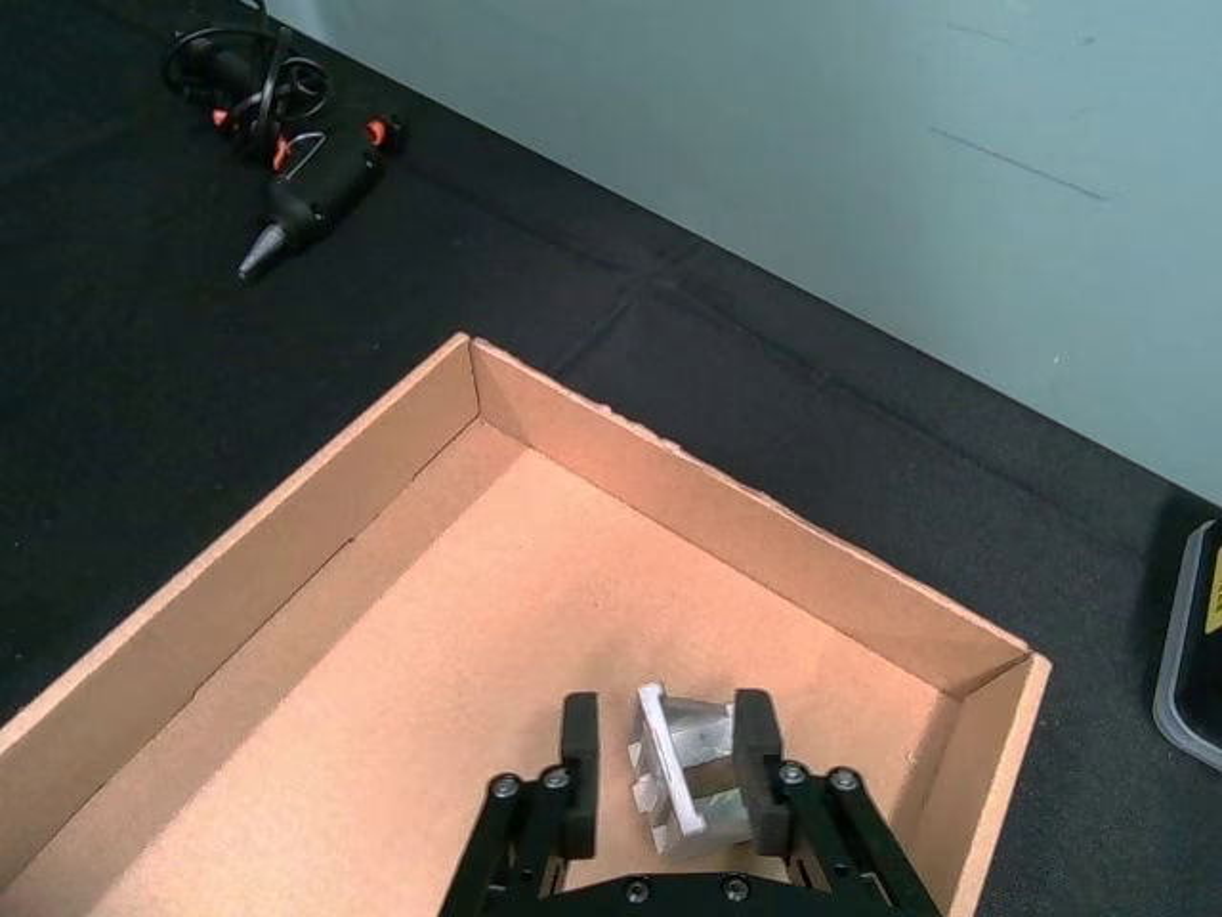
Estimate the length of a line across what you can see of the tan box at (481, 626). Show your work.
Real size ≈ 22.8 cm
Edges: (121, 626), (991, 626)
Size in pixels = 991 - 121 = 870 px
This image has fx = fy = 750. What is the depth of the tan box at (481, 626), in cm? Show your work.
Distance from the camera = focal length * real size / size in pixels = 750 * 22.8 / 870 = 19.7 cm
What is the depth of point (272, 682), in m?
0.218
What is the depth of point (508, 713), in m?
0.218
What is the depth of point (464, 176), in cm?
36.9
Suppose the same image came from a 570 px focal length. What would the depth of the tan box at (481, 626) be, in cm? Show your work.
Distance from the camera = focal length * real size / size in pixels = 570 * 22.8 / 870 = 14.9 cm
